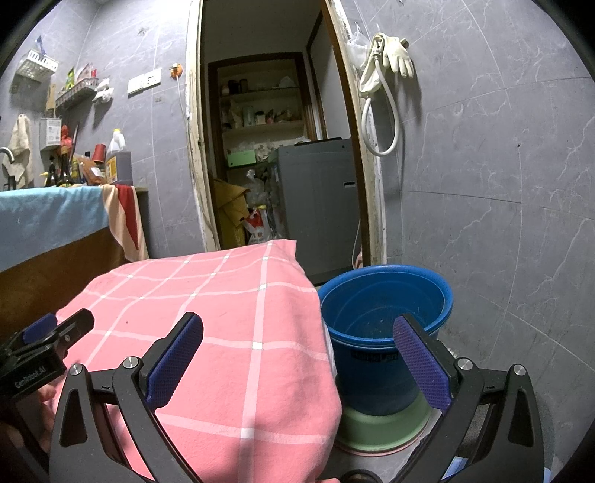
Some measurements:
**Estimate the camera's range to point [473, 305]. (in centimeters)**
55.7 centimetres.

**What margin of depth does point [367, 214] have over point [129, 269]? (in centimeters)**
Something like 54.8 centimetres.

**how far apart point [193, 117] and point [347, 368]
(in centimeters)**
approx 96.2 centimetres

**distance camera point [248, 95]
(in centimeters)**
Around 183.1 centimetres.

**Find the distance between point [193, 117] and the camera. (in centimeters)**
Approximately 74.1 centimetres.

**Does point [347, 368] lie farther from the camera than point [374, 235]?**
no

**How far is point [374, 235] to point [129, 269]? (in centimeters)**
Around 93.9 centimetres.

